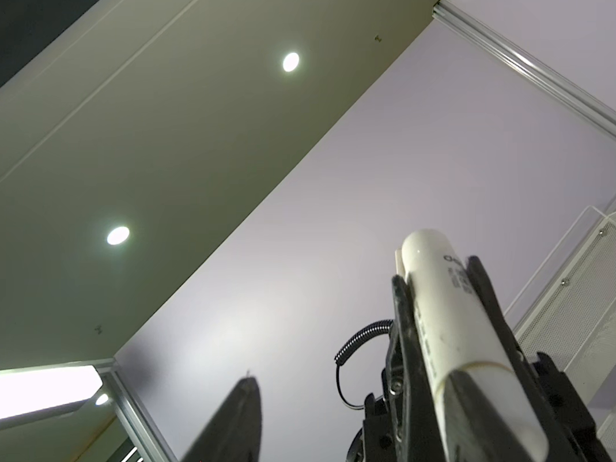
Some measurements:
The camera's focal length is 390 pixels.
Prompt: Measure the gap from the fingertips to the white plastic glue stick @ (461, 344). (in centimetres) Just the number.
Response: 3.6

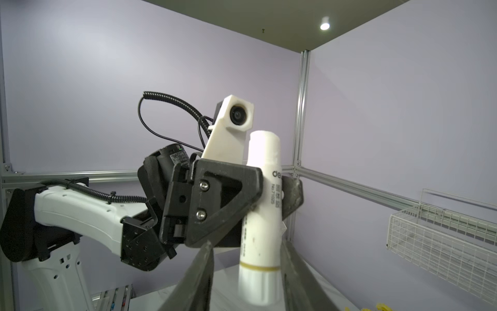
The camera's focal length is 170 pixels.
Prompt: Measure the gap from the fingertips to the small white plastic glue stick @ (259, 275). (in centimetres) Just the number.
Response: 1.3

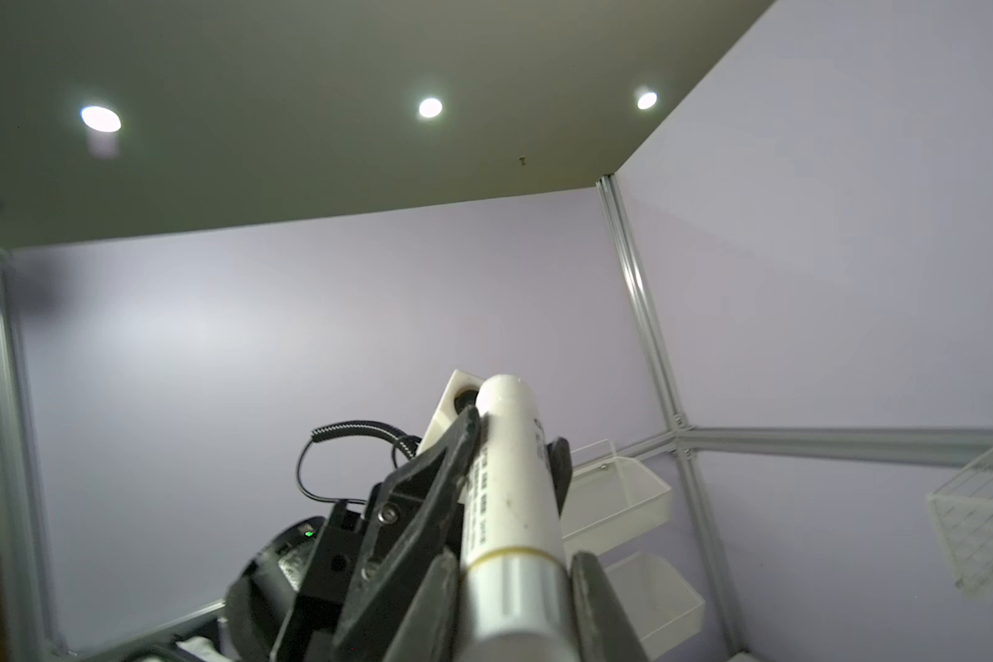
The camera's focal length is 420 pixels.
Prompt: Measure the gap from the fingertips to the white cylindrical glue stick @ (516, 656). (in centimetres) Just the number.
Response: 2.5

